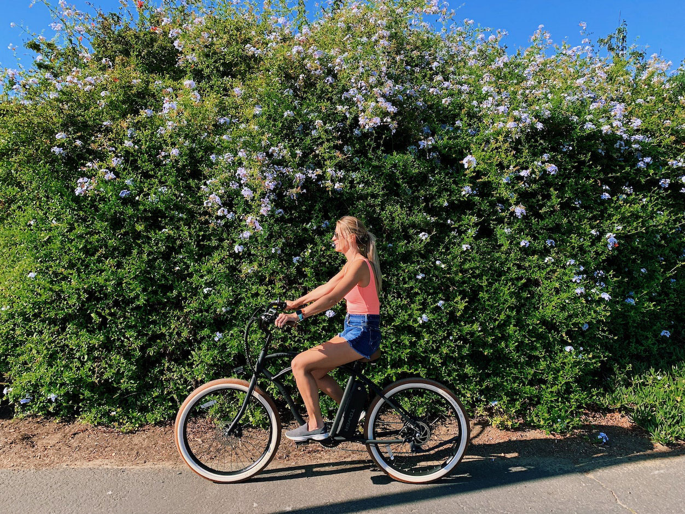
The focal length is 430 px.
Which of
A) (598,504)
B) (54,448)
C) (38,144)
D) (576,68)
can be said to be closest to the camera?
(598,504)

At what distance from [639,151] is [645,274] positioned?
4.19ft

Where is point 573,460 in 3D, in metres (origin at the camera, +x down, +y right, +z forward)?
(1.64, 1.86, 3.50)

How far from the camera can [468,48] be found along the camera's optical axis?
5770 mm

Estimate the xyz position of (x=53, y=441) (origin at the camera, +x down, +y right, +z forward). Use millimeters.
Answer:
(1543, -2420, 3635)

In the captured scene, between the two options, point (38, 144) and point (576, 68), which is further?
point (576, 68)

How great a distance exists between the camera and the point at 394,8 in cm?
585

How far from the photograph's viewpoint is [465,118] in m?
4.38

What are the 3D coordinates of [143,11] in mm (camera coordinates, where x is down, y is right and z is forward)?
(-3586, -2903, 6340)

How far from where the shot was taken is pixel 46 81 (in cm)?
491

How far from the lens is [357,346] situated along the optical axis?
302 centimetres

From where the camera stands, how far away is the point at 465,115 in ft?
14.9

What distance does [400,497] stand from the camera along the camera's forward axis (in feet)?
9.78

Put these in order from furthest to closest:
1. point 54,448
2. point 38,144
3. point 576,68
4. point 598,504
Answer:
1. point 576,68
2. point 38,144
3. point 54,448
4. point 598,504

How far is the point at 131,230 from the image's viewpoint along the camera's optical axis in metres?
3.89

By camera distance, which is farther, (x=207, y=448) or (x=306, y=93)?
(x=306, y=93)

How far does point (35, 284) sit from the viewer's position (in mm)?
3791

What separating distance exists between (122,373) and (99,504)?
1.19 metres

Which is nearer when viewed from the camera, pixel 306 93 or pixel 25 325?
pixel 25 325

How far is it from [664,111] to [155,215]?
554 cm

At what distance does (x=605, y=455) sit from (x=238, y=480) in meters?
2.96

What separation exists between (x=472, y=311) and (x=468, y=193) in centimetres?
110

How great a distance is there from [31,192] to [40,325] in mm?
1253
